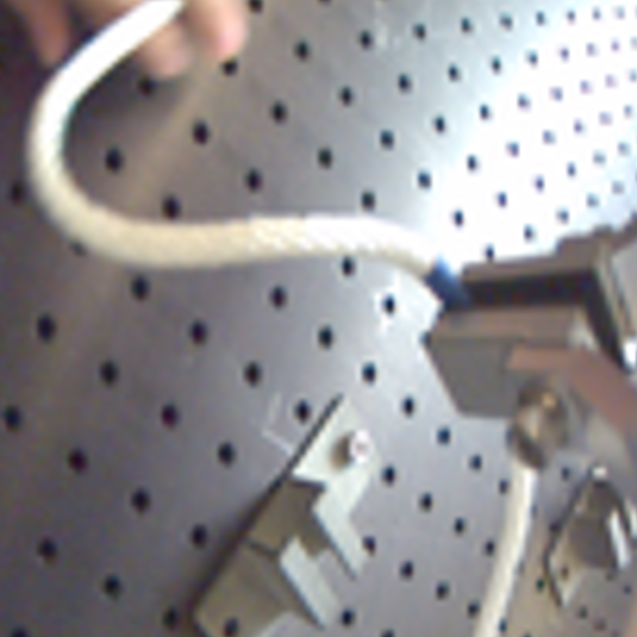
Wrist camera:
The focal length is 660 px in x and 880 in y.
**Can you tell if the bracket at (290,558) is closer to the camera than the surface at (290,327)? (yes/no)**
yes

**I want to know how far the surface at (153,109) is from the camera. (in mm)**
228 mm

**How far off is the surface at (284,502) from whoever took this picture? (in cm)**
24.0 cm

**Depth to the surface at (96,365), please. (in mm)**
213 mm

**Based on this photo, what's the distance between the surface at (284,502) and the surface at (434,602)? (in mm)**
100 mm

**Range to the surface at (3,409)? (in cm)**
19.4 cm

